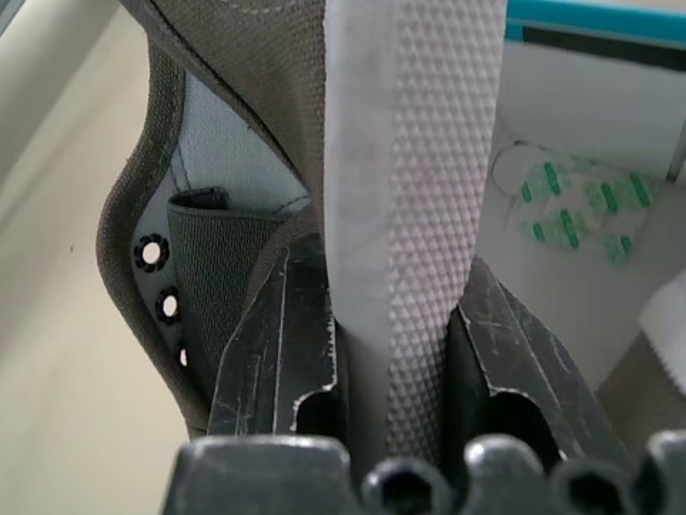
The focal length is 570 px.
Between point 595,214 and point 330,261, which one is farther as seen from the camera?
point 595,214

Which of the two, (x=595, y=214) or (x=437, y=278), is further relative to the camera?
(x=595, y=214)

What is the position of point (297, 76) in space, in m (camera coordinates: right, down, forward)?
(-0.006, -0.024, 0.074)

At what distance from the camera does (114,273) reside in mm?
124

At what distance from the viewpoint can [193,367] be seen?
13.5 centimetres

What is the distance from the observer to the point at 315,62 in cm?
7.1

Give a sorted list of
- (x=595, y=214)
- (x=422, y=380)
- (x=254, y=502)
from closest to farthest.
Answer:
(x=254, y=502) → (x=422, y=380) → (x=595, y=214)

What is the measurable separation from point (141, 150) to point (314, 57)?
0.06 meters

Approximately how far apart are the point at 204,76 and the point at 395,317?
4.8cm

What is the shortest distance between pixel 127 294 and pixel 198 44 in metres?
0.07

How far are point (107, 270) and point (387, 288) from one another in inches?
3.32

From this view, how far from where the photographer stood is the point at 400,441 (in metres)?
0.07

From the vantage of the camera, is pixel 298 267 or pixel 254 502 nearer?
pixel 254 502

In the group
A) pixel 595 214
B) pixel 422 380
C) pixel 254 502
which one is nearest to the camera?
pixel 254 502

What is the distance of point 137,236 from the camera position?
0.399ft

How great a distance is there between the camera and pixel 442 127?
0.06 metres

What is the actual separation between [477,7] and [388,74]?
0.01m

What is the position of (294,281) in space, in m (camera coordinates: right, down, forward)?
(-0.006, 0.003, 0.071)

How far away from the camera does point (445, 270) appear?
0.211 ft

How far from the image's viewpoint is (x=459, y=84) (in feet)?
0.20

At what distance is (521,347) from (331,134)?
31 millimetres

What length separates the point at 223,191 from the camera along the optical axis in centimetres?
12.0

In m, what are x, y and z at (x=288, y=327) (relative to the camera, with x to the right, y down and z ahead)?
(-0.006, 0.008, 0.062)
